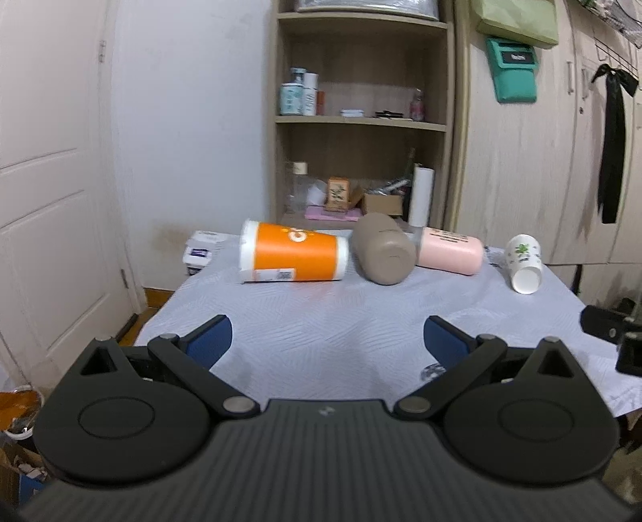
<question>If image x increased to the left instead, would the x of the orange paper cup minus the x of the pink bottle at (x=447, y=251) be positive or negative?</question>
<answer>positive</answer>
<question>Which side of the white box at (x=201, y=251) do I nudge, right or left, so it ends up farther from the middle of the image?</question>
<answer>right</answer>
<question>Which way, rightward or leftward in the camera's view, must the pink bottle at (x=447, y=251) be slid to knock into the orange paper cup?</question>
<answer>leftward</answer>
